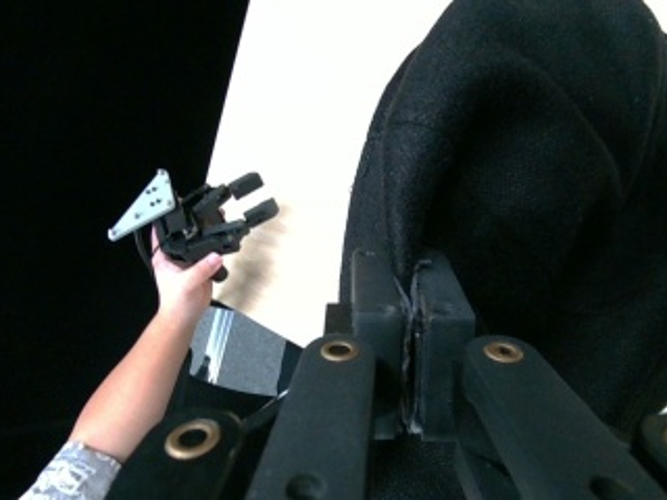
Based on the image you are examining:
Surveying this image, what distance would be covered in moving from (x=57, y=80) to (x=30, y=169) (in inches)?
8.65

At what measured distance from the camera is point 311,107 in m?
0.59

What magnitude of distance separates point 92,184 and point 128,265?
0.26 meters

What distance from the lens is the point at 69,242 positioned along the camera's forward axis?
1.22m

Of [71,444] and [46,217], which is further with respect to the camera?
[46,217]

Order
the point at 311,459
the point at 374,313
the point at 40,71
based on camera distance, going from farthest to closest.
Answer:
1. the point at 40,71
2. the point at 374,313
3. the point at 311,459

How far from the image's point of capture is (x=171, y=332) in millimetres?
567

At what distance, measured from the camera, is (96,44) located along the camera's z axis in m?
1.09

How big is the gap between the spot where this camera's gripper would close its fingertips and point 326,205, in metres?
0.45

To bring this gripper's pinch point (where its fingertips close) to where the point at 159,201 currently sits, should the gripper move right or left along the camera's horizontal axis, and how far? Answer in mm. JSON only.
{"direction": "left", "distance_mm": 196}

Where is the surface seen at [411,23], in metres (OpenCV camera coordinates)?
(0.087, -0.251, 0.497)

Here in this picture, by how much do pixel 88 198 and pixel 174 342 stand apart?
80.6cm

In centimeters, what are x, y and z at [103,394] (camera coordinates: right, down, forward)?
(-29.4, 18.6, 59.1)

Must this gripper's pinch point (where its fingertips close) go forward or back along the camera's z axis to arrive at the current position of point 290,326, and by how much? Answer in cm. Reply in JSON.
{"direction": "forward", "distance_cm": 46.6}

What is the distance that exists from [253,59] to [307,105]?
0.15m

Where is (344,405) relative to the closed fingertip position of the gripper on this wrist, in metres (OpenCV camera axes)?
(-0.013, 0.012, -0.051)

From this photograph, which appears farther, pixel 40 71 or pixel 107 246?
pixel 107 246

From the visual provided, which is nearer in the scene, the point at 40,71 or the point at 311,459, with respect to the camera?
the point at 311,459

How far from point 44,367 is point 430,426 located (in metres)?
1.51

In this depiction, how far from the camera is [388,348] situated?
82 mm

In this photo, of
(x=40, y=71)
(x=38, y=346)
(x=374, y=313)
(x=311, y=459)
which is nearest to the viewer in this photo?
(x=311, y=459)

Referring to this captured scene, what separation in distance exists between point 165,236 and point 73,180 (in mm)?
829

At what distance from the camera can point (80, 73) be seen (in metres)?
1.09

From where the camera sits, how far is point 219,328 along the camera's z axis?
5.421 ft

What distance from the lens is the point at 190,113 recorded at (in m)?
1.29

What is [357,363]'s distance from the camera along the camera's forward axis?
7.0 cm

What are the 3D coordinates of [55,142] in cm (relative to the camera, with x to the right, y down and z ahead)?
(-66.6, -25.8, 111.1)
